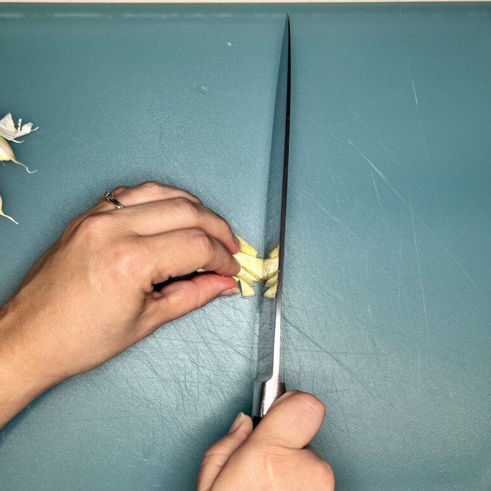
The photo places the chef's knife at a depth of 472 millimetres.
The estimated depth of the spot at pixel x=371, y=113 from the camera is 510 millimetres.
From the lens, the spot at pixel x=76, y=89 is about 520 millimetres away.
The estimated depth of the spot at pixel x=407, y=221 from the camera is 503 millimetres.
